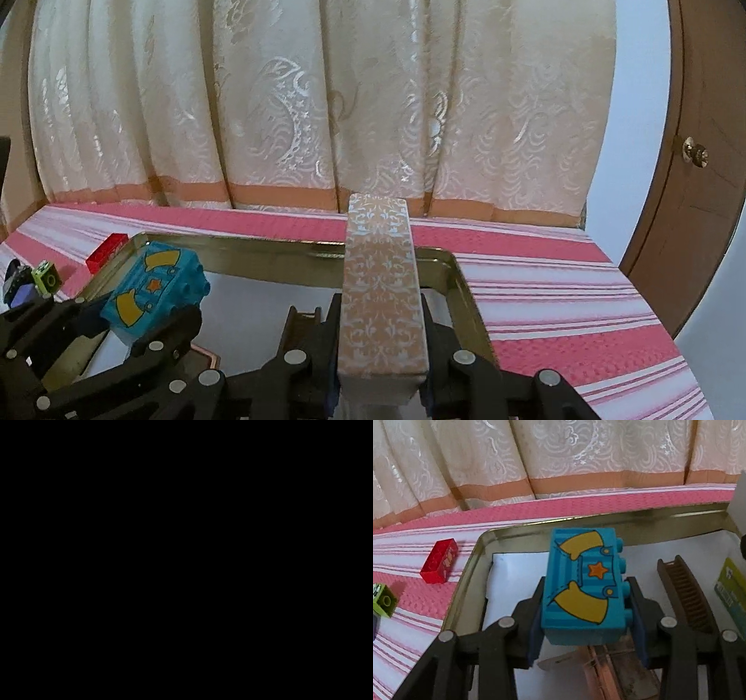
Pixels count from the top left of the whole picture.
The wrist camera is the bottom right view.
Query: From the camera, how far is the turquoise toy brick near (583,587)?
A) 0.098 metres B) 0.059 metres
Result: A
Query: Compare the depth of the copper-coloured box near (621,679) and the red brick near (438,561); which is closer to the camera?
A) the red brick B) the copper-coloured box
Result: B
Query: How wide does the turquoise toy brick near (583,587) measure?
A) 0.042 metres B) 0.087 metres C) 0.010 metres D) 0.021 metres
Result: A
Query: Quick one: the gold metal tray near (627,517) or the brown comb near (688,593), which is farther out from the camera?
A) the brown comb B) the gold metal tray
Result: B
